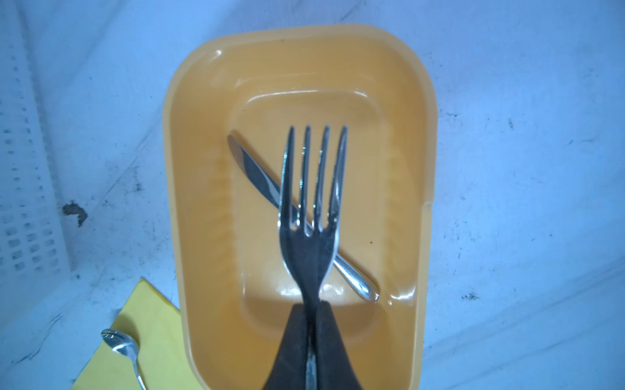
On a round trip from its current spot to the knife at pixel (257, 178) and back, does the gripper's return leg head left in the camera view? no
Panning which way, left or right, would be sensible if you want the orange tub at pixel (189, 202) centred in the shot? left
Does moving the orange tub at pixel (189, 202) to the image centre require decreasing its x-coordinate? no
